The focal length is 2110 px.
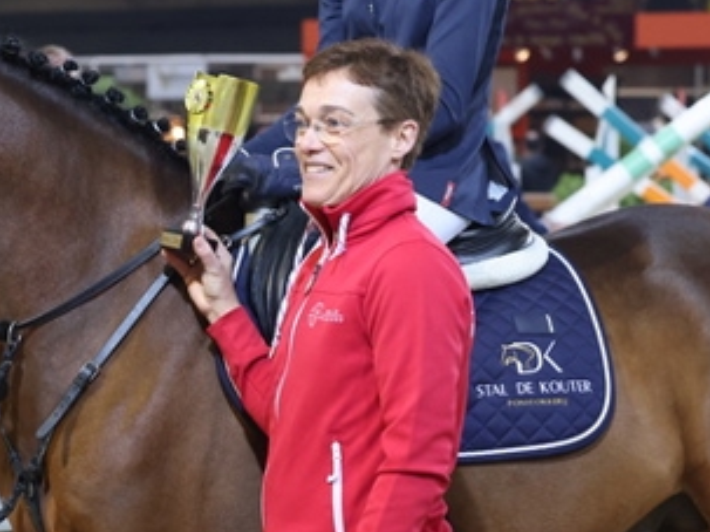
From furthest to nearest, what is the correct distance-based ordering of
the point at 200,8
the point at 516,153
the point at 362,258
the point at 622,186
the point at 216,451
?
the point at 200,8
the point at 516,153
the point at 622,186
the point at 216,451
the point at 362,258

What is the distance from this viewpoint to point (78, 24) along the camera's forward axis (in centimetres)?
3037

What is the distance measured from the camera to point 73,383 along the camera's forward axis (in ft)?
10.6

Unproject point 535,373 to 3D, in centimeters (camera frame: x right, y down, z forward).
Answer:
(29, 18, 346)

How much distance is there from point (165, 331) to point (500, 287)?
591 millimetres

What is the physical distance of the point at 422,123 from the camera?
2525mm

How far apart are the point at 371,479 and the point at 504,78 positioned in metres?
19.8

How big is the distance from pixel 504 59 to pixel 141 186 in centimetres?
1894

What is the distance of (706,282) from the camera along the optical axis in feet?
12.6

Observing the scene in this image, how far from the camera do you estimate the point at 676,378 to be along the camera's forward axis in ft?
12.2

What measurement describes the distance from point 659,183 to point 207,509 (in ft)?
29.1

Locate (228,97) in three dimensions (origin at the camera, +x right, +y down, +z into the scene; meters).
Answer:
(-0.19, -0.25, 3.14)

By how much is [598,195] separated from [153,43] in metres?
20.9

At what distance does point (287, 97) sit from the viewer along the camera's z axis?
2196 cm

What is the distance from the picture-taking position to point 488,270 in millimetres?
3475

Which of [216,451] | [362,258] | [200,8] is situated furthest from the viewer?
[200,8]

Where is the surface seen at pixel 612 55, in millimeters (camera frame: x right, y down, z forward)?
(2596, -2129, 21414)

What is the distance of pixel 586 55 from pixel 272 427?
63.1 feet

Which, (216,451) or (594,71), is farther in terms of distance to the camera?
(594,71)

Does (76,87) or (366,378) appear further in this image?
(76,87)

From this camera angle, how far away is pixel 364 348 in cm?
247

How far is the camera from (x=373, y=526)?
2.38 metres

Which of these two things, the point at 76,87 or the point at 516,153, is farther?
the point at 516,153
